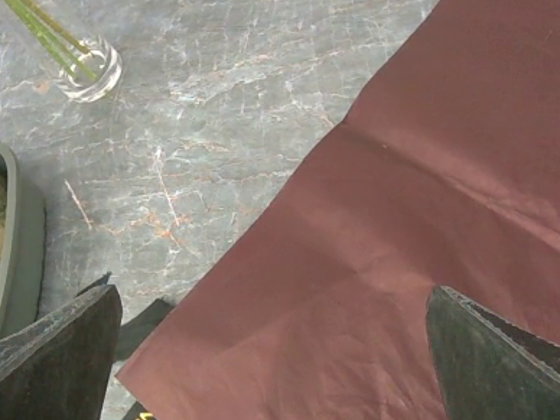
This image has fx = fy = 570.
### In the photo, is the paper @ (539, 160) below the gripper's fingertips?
No.

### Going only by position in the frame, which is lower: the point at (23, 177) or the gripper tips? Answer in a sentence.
In the frame, the gripper tips appear lower than the point at (23, 177).

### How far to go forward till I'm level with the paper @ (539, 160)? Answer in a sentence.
The axial distance from the jaws to the paper @ (539, 160) is 19.9 centimeters.

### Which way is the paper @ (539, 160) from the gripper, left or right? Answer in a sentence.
To reach the paper @ (539, 160), the hand has to go right.

